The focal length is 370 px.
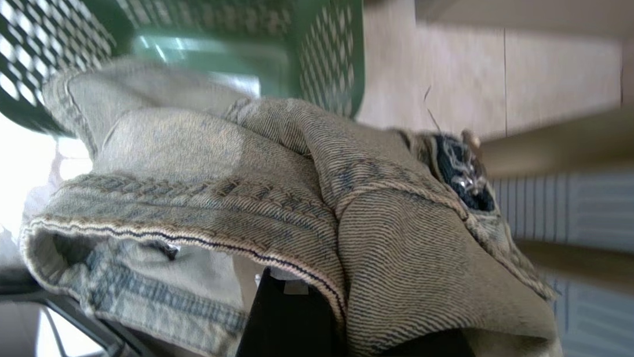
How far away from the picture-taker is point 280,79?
0.691 metres

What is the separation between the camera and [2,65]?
359mm

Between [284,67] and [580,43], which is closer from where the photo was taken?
[284,67]

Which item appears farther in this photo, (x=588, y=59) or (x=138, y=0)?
(x=588, y=59)

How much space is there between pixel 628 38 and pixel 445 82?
0.419 metres

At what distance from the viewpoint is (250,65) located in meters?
0.679

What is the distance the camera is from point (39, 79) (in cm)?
40.9

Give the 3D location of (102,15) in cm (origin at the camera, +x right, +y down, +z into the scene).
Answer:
(-31.4, -23.7, 54.5)

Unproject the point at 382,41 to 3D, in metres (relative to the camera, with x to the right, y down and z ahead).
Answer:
(0.124, -0.264, 0.748)

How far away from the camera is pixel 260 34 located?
661 mm

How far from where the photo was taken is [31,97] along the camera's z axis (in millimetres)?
387

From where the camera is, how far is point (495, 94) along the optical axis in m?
0.788

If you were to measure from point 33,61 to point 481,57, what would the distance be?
756 mm

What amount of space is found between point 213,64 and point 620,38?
0.845 metres

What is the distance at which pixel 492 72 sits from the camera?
0.789 m

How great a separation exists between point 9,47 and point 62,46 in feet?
0.304

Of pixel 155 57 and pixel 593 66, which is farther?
pixel 593 66

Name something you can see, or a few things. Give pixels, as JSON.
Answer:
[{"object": "faded blue denim garment", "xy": [299, 213]}]
